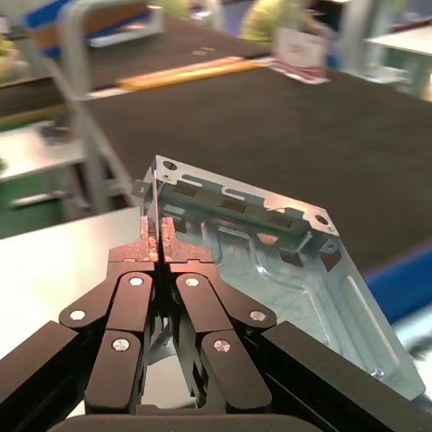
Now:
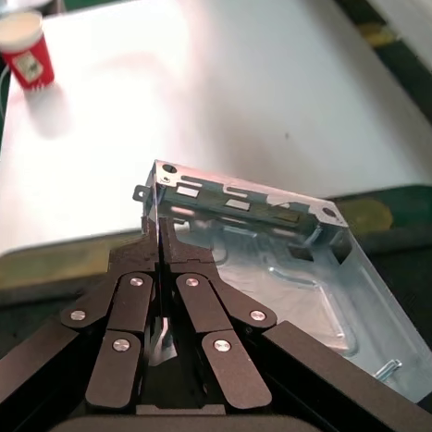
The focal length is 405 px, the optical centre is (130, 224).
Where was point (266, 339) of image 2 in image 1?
on the gripper
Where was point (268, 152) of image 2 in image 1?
hidden
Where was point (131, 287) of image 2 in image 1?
on the gripper
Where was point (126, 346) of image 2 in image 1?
on the gripper
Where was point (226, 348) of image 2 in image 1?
on the gripper
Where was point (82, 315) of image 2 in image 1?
on the gripper
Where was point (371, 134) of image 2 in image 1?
hidden
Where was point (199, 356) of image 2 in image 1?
on the gripper
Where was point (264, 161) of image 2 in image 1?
hidden
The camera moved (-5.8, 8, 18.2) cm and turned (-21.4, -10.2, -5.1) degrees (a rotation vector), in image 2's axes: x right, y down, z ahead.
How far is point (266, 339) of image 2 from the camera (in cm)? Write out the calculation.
In image 1: it moves with the camera, so can't triangulate
Depth by eye ~ 9.3 cm
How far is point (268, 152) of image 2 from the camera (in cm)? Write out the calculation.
In image 1: hidden, so can't triangulate
Depth by eye ~ 52.6 cm
